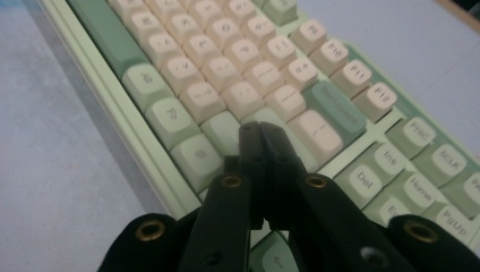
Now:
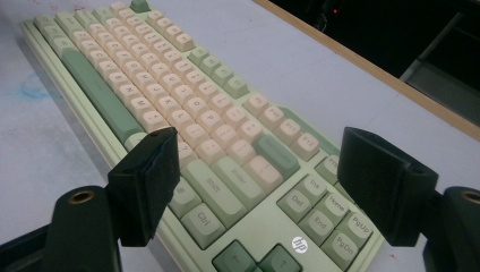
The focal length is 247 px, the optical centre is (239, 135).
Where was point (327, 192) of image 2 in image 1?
[404, 169]
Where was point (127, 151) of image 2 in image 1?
[126, 90]
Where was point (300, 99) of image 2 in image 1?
[356, 37]
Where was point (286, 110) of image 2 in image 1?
[349, 48]
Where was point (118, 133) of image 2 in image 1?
[113, 64]
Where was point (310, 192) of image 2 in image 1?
[383, 169]
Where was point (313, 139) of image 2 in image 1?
[389, 93]
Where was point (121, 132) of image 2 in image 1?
[118, 62]
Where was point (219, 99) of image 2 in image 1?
[257, 23]
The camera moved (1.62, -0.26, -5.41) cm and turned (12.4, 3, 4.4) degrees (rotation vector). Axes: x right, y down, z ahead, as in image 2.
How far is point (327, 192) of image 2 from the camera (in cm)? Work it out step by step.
Same point in image 1: (404, 169)
Lens distortion: small
Corrected for the turn = (404, 169) rotated by (-12.4, -3, -4.4) degrees = (397, 211)
Parallax in x = 397 - 327 = 70 px
Pixels from centre = 397 - 239 = 158 px
Depth = (focal length * move right - pixels from centre * move ahead) / parallax = (247 * 1.62 - 158 * (-5.41)) / 70 = (400.14 - (-854.78)) / 70 = 1254.92 / 70 = 17.9 cm
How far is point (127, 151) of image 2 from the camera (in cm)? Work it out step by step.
Same point in image 1: (126, 90)
Lens distortion: small
Corrected for the turn = (126, 90) rotated by (-12.4, -3, -4.4) degrees = (110, 153)
Parallax in x = 110 - 127 = -17 px
Pixels from centre = 110 - 239 = -129 px
Depth = (focal length * move right - pixels from centre * move ahead) / parallax = (247 * 1.62 - (-129) * (-5.41)) / (-17) = (400.14 - 697.89) / (-17) = -297.75 / (-17) = 17.5 cm
